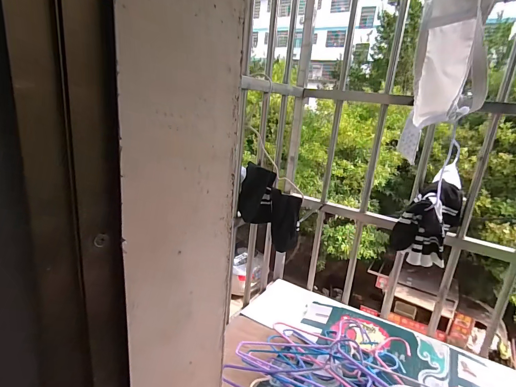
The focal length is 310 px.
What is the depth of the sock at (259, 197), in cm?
74.9
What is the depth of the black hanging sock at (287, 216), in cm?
75.7
